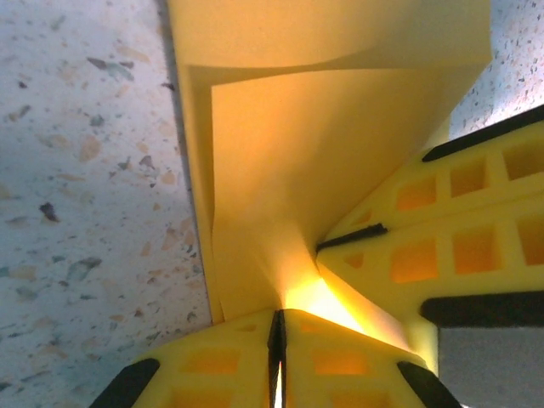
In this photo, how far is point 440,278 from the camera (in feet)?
0.20

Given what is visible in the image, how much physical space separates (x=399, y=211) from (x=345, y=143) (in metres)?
0.02

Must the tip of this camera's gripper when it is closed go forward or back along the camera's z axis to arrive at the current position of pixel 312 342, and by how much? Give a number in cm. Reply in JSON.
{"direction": "back", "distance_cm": 2.4}

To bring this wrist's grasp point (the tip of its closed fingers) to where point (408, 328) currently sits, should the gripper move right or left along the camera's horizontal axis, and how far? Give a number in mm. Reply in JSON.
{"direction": "right", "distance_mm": 23}

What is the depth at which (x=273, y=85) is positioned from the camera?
0.07m

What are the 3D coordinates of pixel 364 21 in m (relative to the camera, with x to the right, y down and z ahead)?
(0.022, -0.043, 0.078)

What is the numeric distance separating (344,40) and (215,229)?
0.05 m

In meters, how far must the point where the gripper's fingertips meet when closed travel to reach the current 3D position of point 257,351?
0.03

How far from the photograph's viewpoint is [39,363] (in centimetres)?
6.1

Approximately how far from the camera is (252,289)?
0.273 ft

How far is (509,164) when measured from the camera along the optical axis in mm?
70

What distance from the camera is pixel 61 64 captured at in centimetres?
5.0

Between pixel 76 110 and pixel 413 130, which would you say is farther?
pixel 413 130

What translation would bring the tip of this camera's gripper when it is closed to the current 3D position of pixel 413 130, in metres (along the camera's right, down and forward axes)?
(0.039, -0.055, 0.001)

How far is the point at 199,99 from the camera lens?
0.200 feet

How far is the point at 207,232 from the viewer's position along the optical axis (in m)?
0.07

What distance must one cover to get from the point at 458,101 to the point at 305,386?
101 mm

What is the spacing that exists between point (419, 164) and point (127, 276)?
75mm

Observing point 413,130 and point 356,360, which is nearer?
point 356,360

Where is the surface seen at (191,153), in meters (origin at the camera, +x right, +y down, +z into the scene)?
(-0.016, -0.010, 0.064)

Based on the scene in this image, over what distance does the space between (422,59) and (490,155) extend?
0.122 ft

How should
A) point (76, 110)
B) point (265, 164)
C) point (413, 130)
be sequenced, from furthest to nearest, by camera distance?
point (413, 130), point (265, 164), point (76, 110)

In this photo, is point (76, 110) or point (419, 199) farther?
point (419, 199)

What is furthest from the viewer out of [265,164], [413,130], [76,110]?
[413,130]

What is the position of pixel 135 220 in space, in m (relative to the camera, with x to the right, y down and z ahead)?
(-0.026, 0.003, 0.063)

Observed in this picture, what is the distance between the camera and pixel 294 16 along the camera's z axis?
0.218ft

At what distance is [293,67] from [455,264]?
5.1cm
